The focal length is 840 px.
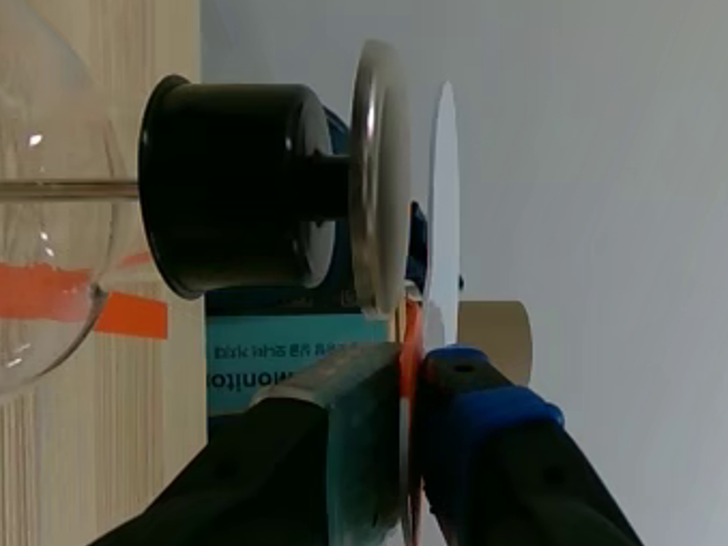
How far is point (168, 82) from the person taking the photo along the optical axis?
0.502ft

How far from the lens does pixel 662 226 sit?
1013mm

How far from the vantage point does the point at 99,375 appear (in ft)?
1.272

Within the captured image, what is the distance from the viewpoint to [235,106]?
148 millimetres

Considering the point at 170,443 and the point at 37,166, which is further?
the point at 170,443

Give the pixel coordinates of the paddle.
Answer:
[443,211]

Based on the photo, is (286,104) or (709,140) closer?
(286,104)

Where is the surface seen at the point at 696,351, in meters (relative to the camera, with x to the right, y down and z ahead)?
(0.470, 0.109, 1.133)

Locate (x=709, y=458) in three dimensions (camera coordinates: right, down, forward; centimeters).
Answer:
(55.7, 29.8, 127.5)

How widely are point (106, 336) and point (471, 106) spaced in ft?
2.088

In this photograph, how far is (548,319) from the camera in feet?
3.695

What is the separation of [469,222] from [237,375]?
51.4 centimetres

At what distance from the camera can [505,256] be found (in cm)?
107.1

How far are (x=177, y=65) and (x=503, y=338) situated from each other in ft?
0.965

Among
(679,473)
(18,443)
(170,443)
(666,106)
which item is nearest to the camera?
(18,443)

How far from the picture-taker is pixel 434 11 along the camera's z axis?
889 millimetres

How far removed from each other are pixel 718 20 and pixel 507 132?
0.253 meters

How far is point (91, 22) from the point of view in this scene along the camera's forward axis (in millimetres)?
403
